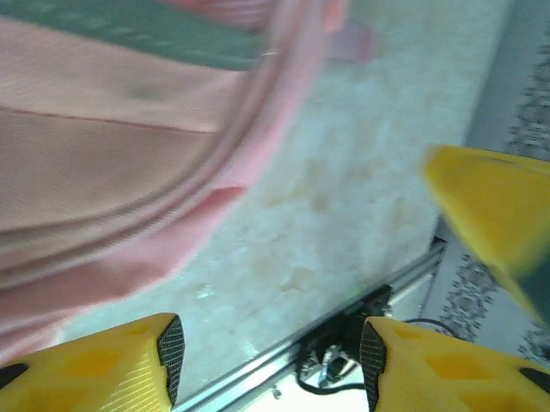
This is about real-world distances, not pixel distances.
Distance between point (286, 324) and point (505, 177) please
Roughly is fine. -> About 28 cm.
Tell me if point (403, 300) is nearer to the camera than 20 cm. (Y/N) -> N.
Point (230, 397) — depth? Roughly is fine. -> About 33 cm.
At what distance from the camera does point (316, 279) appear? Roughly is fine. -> About 36 cm.
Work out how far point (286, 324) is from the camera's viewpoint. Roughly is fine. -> About 35 cm.
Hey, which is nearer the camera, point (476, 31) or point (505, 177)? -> Point (505, 177).
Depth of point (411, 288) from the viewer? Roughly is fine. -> About 60 cm.
